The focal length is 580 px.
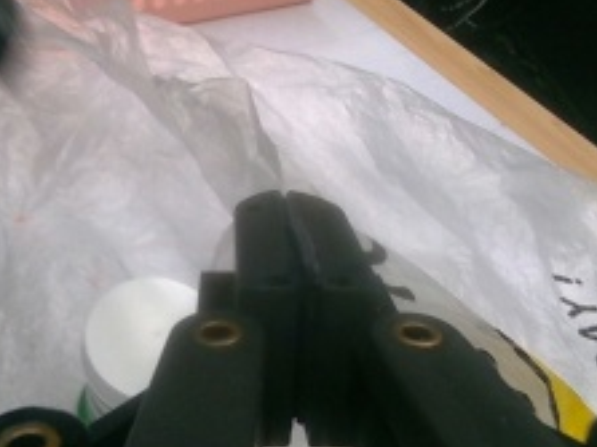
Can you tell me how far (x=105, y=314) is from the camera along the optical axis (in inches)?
6.09

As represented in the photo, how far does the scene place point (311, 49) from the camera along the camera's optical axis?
0.397m

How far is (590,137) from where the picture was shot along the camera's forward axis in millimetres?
1669

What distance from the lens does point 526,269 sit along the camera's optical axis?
11.14 inches

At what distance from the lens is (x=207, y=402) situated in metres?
0.060

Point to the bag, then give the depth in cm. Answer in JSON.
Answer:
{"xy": [475, 212], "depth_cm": 29.9}

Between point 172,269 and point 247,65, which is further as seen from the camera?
point 247,65

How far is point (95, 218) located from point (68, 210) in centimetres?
1.2

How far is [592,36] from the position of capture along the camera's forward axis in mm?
1633

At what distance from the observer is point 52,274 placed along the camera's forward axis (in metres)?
0.221

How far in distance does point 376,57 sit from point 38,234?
27.5 centimetres

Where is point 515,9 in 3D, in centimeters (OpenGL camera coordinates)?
(64.7, 64.7, -182.6)

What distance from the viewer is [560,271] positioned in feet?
0.927

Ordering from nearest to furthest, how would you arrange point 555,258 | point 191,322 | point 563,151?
point 191,322 < point 555,258 < point 563,151

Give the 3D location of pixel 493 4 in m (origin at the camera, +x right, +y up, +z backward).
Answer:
(0.580, 0.660, -1.813)

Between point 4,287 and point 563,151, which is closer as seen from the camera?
point 4,287

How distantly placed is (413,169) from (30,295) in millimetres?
196

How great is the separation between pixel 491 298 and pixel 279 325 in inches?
8.28
